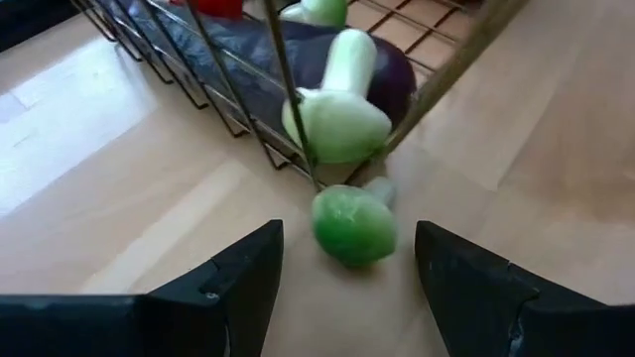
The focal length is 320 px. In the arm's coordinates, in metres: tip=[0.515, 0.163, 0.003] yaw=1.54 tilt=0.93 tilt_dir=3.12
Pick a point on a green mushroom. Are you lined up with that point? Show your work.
Green mushroom: at (351, 222)
Spot straight below the gripper: (350, 237)
Error right in the image: about -0.001 m
Error up in the image: about -0.004 m
Image right, in the arm's axes = (cos(yaw), sin(yaw)) = (cos(1.54), sin(1.54)) = (0.031, 1.000)
Image up, in the arm's axes = (-sin(yaw), cos(yaw)) = (-1.000, 0.031)
Move = error right * image right + error up * image up = -0.001 * (0.031, 1.000) + (-0.004) * (-1.000, 0.031) = (0.004, -0.001) m
New position = tip + move = (0.515, 0.163) + (0.004, -0.001) = (0.519, 0.162) m
Distance to move = sqrt(0.004^2 + (-0.001)^2) = 0.004 m
Lined up (within 0.02 m)? 0.004 < 0.02, so yes
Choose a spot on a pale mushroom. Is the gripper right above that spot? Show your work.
Pale mushroom: at (337, 114)
Spot straight below the gripper: (350, 237)
Error right in the image: about -0.005 m
Error up in the image: about 0.016 m
Image right, in the arm's axes = (cos(yaw), sin(yaw)) = (cos(1.54), sin(1.54)) = (0.031, 1.000)
Image up, in the arm's axes = (-sin(yaw), cos(yaw)) = (-1.000, 0.031)
Move = error right * image right + error up * image up = -0.005 * (0.031, 1.000) + 0.016 * (-1.000, 0.031) = (-0.016, -0.005) m
New position = tip + move = (0.515, 0.163) + (-0.016, -0.005) = (0.499, 0.158) m
Distance to move = sqrt((-0.016)^2 + (-0.005)^2) = 0.017 m
Lined up (within 0.02 m)? 0.017 < 0.02, so yes
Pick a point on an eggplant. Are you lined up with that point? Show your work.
Eggplant: at (398, 73)
Spot straight below the gripper: (350, 237)
Error right in the image: about 0.013 m
Error up in the image: about 0.034 m
Image right, in the arm's axes = (cos(yaw), sin(yaw)) = (cos(1.54), sin(1.54)) = (0.031, 1.000)
Image up, in the arm's axes = (-sin(yaw), cos(yaw)) = (-1.000, 0.031)
Move = error right * image right + error up * image up = 0.013 * (0.031, 1.000) + 0.034 * (-1.000, 0.031) = (-0.034, 0.014) m
New position = tip + move = (0.515, 0.163) + (-0.034, 0.014) = (0.481, 0.177) m
Distance to move = sqrt((-0.034)^2 + 0.014^2) = 0.037 m
Lined up (within 0.02 m)? 0.037 >= 0.02, so no
